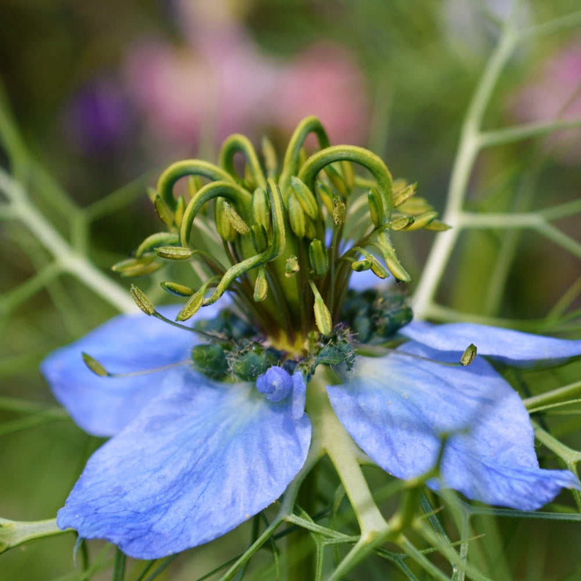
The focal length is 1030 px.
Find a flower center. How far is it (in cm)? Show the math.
Location: (281, 250)
Endpoints: (114, 268), (446, 226)
Size in pixels = sqrt((446 - 114)**2 + (268 - 226)**2) = 335 px
Actual size ~ 2.4 cm
Distance = focal length * actual size / size in pixels = 1030 * 2.4 / 335 = 7.4 cm
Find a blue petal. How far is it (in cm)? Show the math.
Location: (187, 468)
Endpoints: (62, 527), (306, 416)
Size in pixels = sqrt((306 - 62)**2 + (527 - 416)**2) = 268 px
Actual size ~ 1.7 cm
Distance = focal length * actual size / size in pixels = 1030 * 1.7 / 268 = 6.5 cm
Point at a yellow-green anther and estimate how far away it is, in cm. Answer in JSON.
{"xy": [321, 312], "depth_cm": 7.1}
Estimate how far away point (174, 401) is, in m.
0.073
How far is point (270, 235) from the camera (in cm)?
7.2
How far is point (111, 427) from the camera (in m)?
0.079
